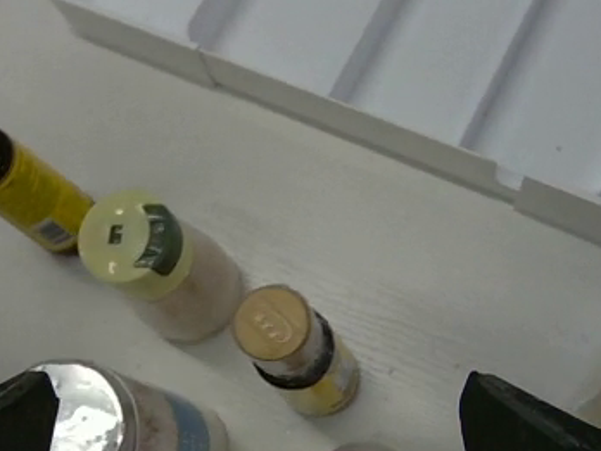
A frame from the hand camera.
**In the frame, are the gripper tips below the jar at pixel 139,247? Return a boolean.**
True.

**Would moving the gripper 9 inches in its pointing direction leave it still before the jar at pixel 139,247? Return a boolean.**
False

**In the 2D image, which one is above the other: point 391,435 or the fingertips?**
In the 2D image, the fingertips are above point 391,435.

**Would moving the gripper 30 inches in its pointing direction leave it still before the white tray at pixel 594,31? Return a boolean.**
False

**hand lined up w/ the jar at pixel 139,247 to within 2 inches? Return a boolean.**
False

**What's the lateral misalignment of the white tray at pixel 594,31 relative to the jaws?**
Roughly 7.9 inches right.

